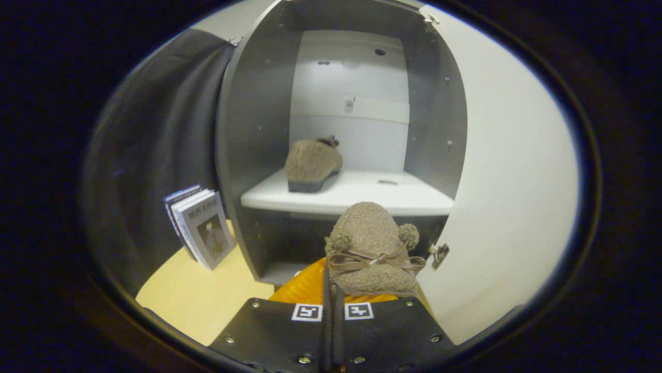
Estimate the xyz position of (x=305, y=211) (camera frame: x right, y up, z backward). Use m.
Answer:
(-0.040, -0.028, -0.228)

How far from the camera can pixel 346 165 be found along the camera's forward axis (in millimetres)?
490

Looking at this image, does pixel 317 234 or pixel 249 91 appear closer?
pixel 249 91

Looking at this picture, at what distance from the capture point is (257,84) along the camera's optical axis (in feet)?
0.654

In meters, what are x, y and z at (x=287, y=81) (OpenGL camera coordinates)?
(-0.125, 0.333, -0.336)

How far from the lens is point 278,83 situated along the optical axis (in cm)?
28.5

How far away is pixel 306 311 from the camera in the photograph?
2.46 inches

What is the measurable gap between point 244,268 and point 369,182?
1.522 ft

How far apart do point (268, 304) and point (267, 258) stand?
293 mm

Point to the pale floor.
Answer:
(207, 300)

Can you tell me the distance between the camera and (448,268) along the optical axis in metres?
0.206

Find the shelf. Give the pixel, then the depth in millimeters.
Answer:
[362,196], 260 millimeters

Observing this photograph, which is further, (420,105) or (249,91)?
(420,105)

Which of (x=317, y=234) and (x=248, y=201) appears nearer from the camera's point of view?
(x=248, y=201)

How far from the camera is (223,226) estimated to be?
459 millimetres

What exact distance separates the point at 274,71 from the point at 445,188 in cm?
43.3

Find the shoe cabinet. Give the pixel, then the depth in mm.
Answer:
[248,134], 222 mm

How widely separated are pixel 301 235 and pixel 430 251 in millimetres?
326

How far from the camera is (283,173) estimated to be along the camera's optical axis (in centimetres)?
36.6

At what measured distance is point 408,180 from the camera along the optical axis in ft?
1.252
